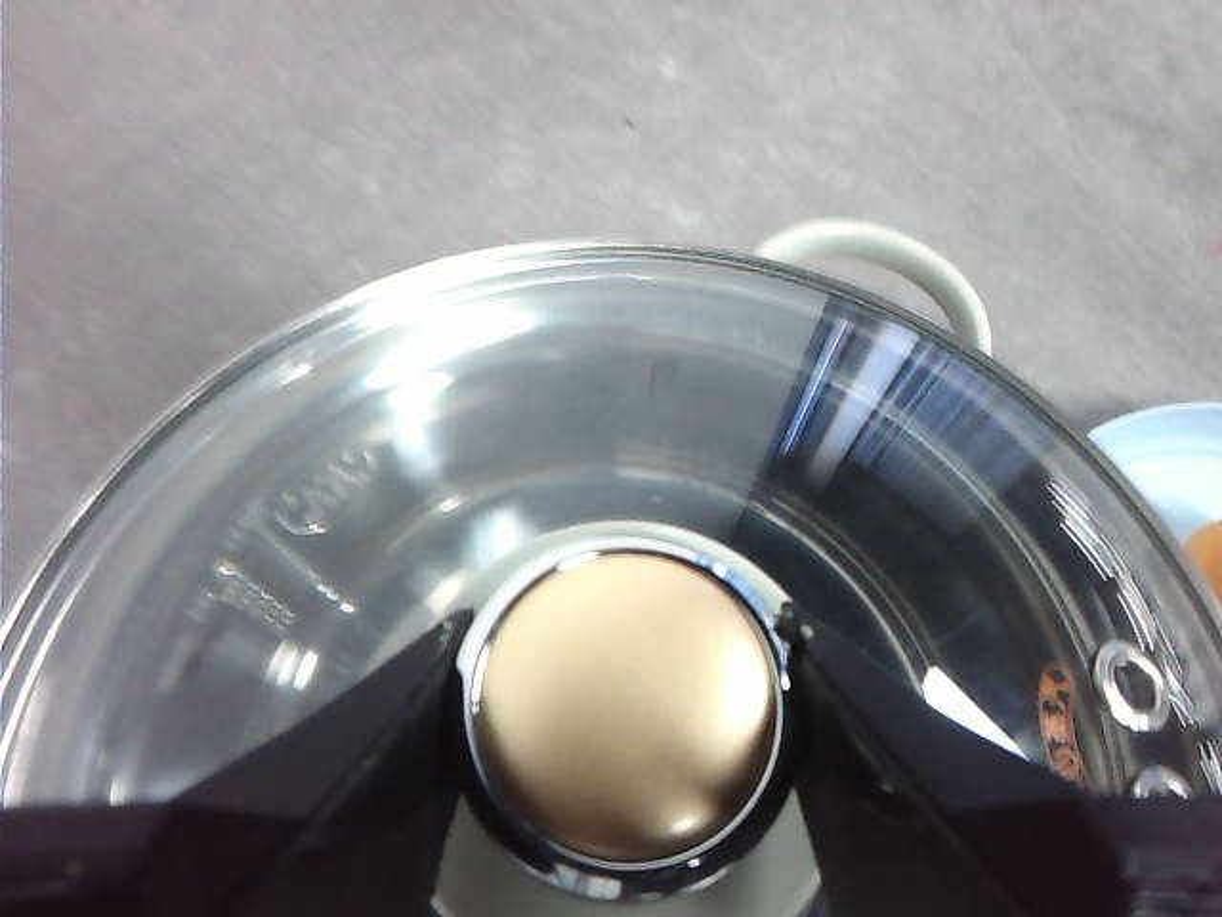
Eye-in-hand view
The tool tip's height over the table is 18.0 centimetres.
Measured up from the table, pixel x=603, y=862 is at 20.6 centimetres.
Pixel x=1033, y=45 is 0.0 centimetres above the table.
